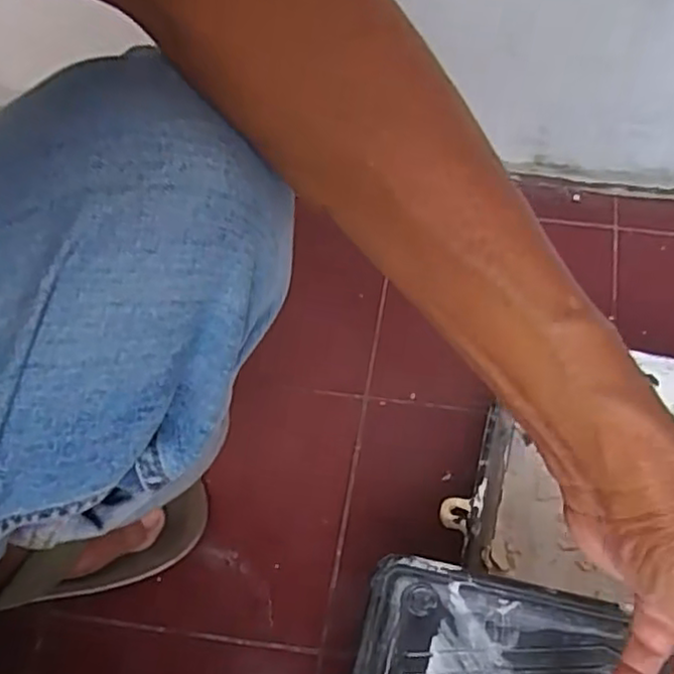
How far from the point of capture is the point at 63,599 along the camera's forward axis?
19.91 inches

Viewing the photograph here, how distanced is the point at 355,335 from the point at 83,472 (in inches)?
14.09

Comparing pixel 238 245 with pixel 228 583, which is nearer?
pixel 238 245

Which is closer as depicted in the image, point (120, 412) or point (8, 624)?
point (120, 412)

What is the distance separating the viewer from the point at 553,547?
18.89 inches

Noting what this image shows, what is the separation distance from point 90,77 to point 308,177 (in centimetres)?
7.8

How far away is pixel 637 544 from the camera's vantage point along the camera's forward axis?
0.178m

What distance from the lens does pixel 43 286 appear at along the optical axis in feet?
0.729

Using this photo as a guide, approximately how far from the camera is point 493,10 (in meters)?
0.567

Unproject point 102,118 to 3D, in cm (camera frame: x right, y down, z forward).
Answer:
(-6.9, -6.3, 22.6)

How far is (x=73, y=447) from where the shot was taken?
0.837 ft

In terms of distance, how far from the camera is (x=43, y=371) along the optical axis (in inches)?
9.30

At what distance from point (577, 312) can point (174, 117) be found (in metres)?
0.135

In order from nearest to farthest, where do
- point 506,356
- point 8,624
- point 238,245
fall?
point 506,356 → point 238,245 → point 8,624

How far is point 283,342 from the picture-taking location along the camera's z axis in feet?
1.982

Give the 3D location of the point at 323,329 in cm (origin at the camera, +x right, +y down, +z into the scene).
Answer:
(-0.8, -0.2, 60.6)

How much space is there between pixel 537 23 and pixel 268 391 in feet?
1.178

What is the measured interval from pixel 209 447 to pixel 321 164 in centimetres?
22.3

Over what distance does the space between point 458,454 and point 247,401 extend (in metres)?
0.178

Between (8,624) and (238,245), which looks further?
(8,624)

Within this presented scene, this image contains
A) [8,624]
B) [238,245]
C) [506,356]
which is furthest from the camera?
[8,624]

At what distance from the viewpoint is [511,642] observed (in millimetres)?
383

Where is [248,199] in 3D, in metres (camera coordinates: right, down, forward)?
(-0.027, -0.042, 0.236)
